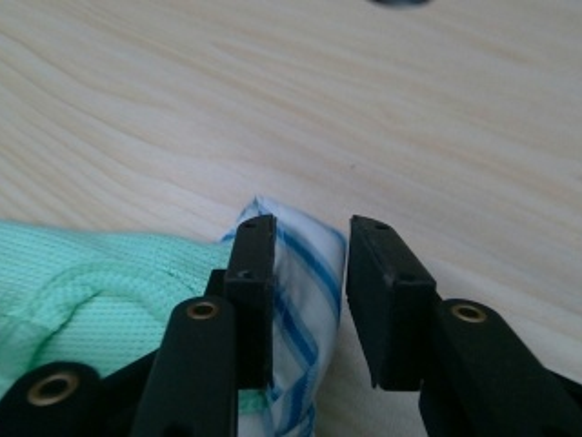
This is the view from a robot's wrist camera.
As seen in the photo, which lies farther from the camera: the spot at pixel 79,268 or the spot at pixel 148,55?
The spot at pixel 148,55.

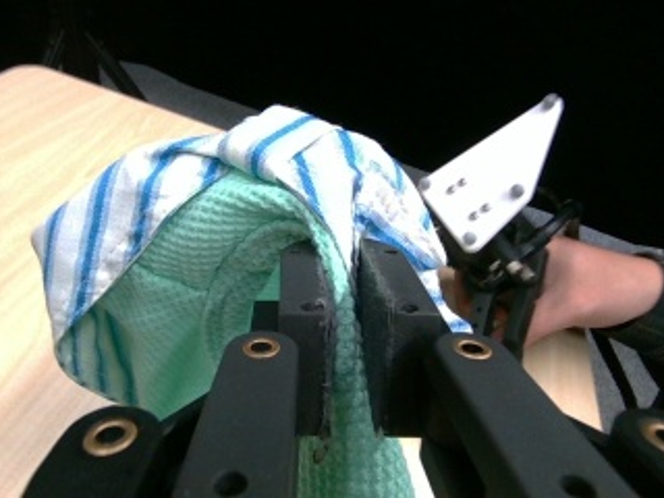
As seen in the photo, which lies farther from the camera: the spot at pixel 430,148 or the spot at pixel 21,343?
The spot at pixel 430,148.

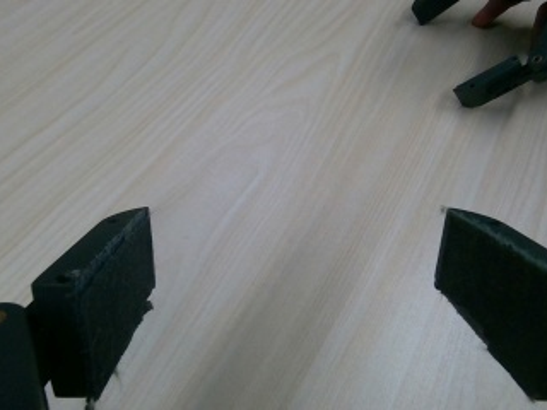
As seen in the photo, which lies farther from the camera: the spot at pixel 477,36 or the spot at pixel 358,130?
The spot at pixel 477,36.

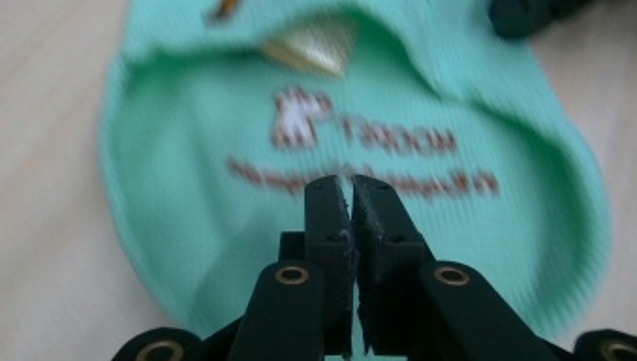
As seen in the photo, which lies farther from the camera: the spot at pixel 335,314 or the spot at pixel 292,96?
The spot at pixel 292,96.

